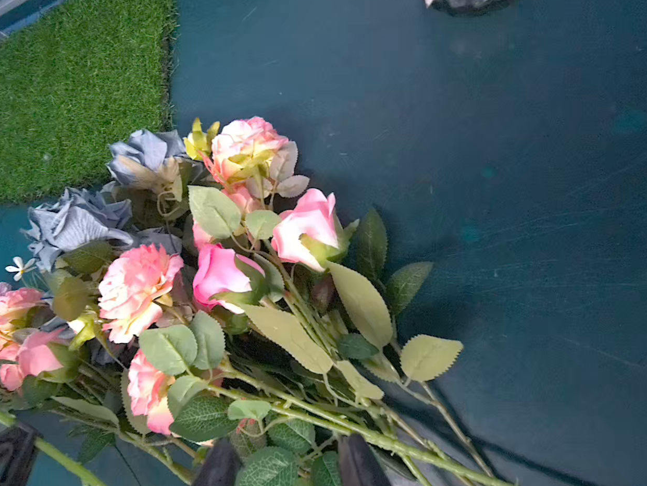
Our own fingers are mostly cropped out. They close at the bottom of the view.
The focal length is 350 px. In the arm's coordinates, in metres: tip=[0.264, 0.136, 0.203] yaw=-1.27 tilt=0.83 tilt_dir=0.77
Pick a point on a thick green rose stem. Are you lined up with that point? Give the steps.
Thick green rose stem: pixel (324, 420)
Where the gripper would land if it went straight down: (403, 399)
Offset right in the image ≈ -0.048 m
Offset up in the image ≈ -0.011 m
Image right, in the arm's axes = (cos(yaw), sin(yaw)) = (cos(-1.27), sin(-1.27)) = (0.296, -0.955)
Image up, in the arm's axes = (-sin(yaw), cos(yaw)) = (0.955, 0.296)
Move = offset right × image right + offset up × image up = -0.048 × (0.296, -0.955) + (-0.011) × (0.955, 0.296) = (-0.025, 0.043) m
New position = tip + move = (0.264, 0.136) + (-0.025, 0.043) = (0.239, 0.179) m
Distance to move = √((-0.025)² + 0.043²) = 0.050 m
Lined up (within 0.02 m)? 0.050 ≥ 0.02, so no
